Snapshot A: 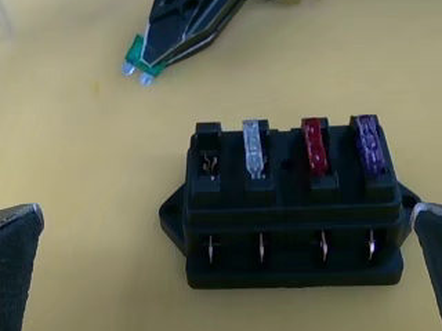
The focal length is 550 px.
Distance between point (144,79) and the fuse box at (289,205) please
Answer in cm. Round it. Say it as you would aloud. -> ten centimetres
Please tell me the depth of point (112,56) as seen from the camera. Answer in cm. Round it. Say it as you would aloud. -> twenty-four centimetres
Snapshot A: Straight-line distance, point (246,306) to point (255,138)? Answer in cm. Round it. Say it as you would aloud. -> five centimetres
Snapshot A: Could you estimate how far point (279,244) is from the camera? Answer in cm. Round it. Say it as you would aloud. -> sixteen centimetres
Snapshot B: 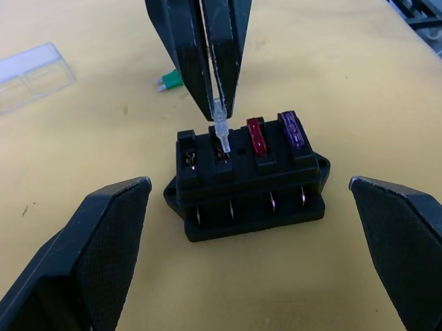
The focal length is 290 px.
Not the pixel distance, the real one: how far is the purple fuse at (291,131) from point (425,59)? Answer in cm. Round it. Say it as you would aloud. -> fifteen centimetres
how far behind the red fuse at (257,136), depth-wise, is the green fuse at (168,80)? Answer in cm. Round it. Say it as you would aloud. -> eight centimetres
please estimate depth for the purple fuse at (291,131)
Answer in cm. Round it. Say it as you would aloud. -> twelve centimetres
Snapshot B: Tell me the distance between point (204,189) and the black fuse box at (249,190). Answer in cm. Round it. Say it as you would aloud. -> two centimetres
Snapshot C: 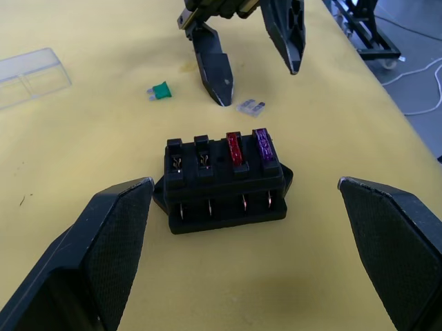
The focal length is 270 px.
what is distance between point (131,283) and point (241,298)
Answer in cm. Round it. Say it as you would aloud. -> six centimetres
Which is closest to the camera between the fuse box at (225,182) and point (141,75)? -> the fuse box at (225,182)
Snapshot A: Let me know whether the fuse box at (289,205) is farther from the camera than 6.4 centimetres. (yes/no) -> yes
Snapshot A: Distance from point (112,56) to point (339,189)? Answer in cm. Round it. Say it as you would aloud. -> thirteen centimetres
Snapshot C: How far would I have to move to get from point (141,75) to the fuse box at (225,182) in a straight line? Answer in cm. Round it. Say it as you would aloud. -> fifteen centimetres
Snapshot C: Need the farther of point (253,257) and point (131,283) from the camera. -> point (253,257)
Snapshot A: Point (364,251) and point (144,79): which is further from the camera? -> point (144,79)
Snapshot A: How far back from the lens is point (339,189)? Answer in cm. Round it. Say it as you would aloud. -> fifteen centimetres
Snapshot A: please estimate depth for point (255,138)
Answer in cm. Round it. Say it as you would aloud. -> sixteen centimetres
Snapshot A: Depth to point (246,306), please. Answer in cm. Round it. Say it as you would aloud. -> sixteen centimetres
